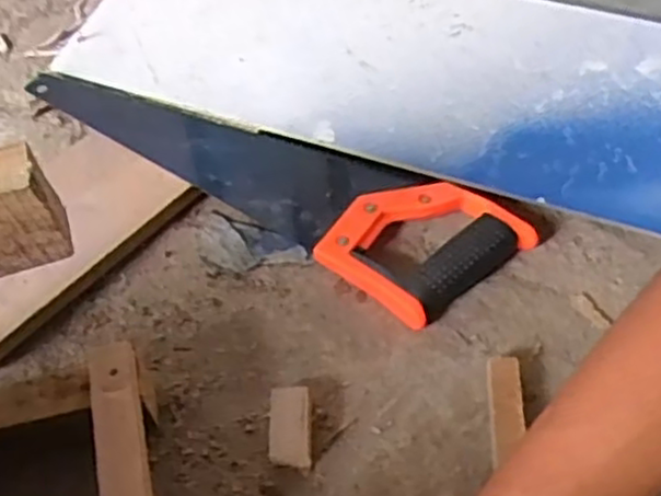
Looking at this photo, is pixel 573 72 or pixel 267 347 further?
pixel 573 72

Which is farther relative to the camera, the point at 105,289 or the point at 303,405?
the point at 105,289

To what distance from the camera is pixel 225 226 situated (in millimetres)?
618

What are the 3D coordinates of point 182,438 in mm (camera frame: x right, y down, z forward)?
(-99, 127, 517)

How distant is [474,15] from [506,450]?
0.41m

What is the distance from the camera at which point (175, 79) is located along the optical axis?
2.204 ft

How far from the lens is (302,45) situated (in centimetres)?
69.8

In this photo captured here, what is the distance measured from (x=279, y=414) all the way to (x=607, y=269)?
27.3 cm

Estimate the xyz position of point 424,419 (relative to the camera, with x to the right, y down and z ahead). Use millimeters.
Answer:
(63, 115, 519)

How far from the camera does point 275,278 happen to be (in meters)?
0.59

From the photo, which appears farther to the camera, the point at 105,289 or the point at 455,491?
the point at 105,289

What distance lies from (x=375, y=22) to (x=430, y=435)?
387 mm

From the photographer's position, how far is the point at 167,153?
625mm

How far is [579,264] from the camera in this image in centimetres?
59.3

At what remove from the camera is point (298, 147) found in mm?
640

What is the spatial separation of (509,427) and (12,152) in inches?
13.17

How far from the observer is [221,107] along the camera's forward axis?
2.161 feet

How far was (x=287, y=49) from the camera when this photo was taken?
2.284 ft

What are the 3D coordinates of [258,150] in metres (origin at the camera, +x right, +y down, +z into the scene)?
(-0.059, -0.080, 0.638)

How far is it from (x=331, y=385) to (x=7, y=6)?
0.52 m

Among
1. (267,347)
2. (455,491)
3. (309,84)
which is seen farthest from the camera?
(309,84)

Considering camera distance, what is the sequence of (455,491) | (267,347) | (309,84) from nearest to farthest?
1. (455,491)
2. (267,347)
3. (309,84)

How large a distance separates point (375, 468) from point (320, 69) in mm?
346
